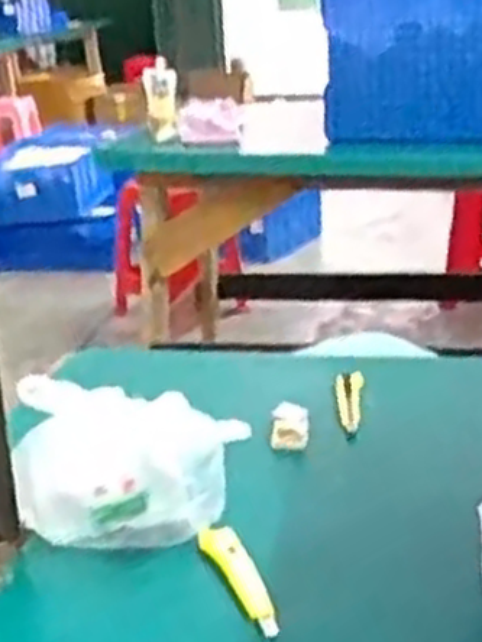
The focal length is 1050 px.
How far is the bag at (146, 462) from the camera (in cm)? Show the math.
Edge pixels: (22, 438), (248, 438)
Physical size across the line of sight: about 17.9 cm
Size in pixels = 248 - 22 = 226 px
Depth = focal length * physical size / size in pixels = 1050 * 17.9 / 226 = 83.2 cm
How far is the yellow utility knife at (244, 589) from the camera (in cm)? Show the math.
Edge pixels: (204, 528), (278, 634)
Physical size across the line of sight: about 9.3 cm
Size in pixels = sqrt((278 - 204)^2 + (634 - 528)^2) = 129 px
Depth = focal length * physical size / size in pixels = 1050 * 9.3 / 129 = 75.7 cm
